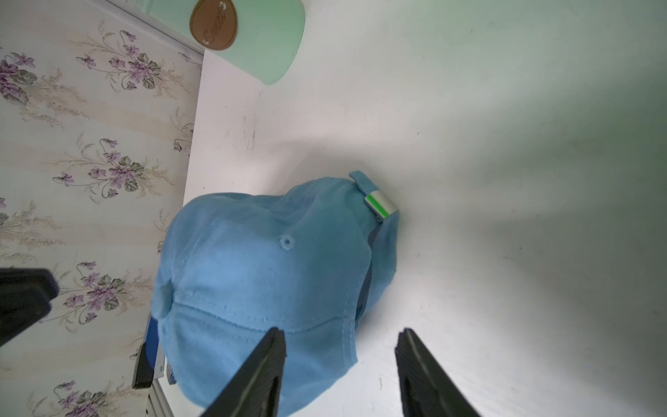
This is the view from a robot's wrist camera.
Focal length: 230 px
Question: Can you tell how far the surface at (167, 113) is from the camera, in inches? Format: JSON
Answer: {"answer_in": 21.6}

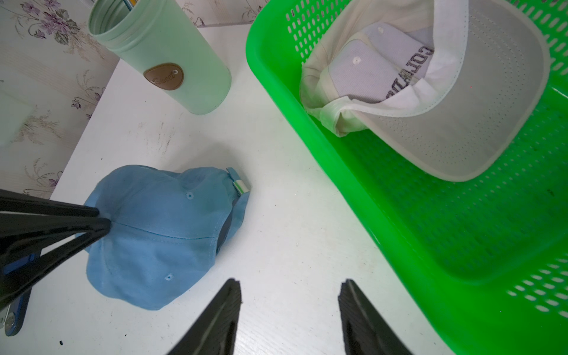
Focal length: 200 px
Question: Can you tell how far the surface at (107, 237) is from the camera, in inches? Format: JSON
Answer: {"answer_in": 7.4}

